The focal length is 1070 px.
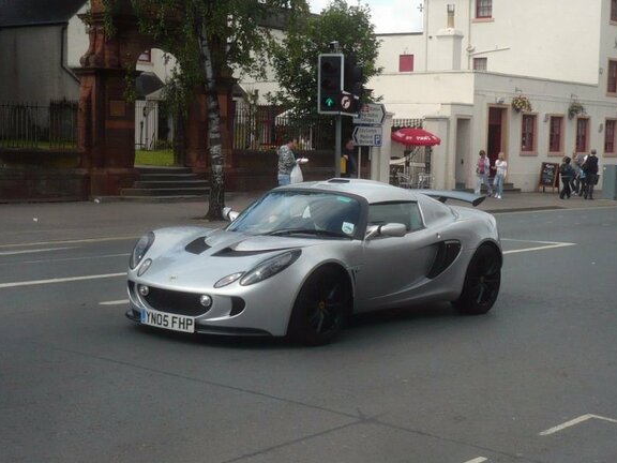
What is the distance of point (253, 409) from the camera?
6938mm

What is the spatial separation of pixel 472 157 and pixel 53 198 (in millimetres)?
19460

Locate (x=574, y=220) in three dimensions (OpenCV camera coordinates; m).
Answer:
(6.81, -0.29, 27.23)

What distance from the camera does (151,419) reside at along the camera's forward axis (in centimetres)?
662

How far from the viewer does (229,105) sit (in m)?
29.3

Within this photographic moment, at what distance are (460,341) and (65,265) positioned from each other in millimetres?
6877

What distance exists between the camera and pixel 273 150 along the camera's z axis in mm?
31874

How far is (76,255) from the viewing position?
16215 mm

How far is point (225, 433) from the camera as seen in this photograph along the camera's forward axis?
6.35 m

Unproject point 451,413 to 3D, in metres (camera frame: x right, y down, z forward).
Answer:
(0.95, 1.21, 7.08)

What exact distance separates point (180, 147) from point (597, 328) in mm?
21861

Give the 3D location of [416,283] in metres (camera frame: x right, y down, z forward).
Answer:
(1.03, 0.50, 10.18)

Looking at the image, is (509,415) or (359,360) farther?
(359,360)

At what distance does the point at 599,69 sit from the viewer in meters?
48.7

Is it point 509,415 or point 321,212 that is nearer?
point 509,415

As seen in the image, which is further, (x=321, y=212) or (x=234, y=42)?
(x=234, y=42)

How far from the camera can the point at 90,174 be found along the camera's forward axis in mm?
27021

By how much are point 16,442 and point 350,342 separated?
12.7ft

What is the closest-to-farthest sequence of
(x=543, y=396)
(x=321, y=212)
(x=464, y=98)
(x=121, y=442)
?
(x=121, y=442), (x=543, y=396), (x=321, y=212), (x=464, y=98)

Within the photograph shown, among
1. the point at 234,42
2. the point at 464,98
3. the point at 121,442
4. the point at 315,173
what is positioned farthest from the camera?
the point at 464,98

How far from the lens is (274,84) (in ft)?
160

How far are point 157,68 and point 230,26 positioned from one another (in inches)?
1050

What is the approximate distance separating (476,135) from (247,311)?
33.4 m
